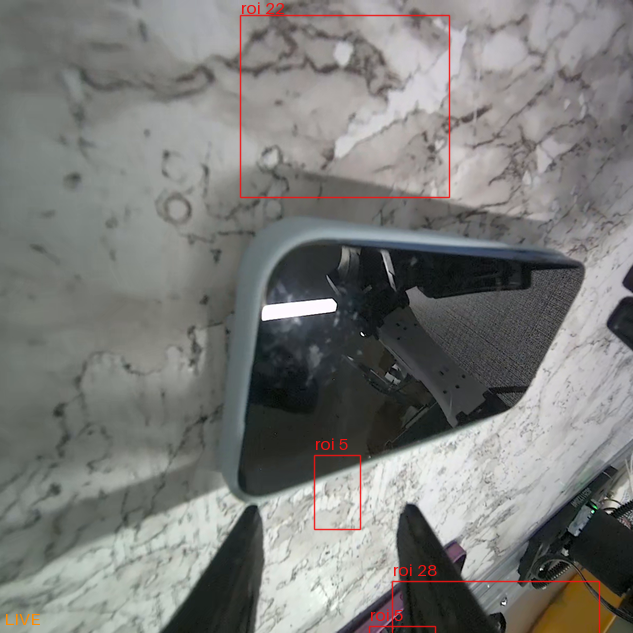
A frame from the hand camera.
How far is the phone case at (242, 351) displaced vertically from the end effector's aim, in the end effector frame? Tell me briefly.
Target offset 4.7 cm up.

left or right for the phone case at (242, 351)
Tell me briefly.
Looks like left.

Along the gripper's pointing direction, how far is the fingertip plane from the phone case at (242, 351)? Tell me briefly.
0.7 cm in the pointing direction.

